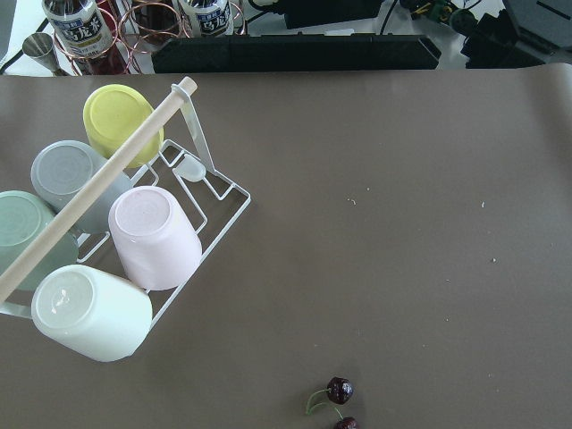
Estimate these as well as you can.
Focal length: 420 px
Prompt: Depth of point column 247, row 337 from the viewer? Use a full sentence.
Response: In camera coordinates, point column 247, row 337 has a depth of 46.3 centimeters.

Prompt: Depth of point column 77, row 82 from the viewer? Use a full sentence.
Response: In camera coordinates, point column 77, row 82 has a depth of 54.7 centimeters.

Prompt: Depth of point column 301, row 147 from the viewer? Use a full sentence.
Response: In camera coordinates, point column 301, row 147 has a depth of 53.6 centimeters.

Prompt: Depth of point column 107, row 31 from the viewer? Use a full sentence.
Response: In camera coordinates, point column 107, row 31 has a depth of 54.9 centimeters.

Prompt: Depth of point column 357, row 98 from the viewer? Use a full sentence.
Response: In camera coordinates, point column 357, row 98 has a depth of 56.1 centimeters.

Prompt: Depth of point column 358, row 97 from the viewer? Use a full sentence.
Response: In camera coordinates, point column 358, row 97 has a depth of 56.2 centimeters.

